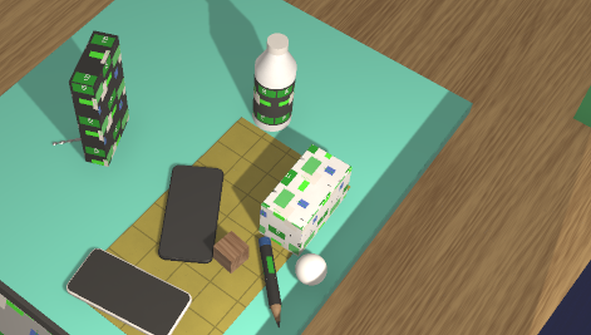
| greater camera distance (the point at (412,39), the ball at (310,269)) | the point at (412,39) |
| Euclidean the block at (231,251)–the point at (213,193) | 0.1 m |
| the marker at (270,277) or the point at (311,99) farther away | the point at (311,99) |
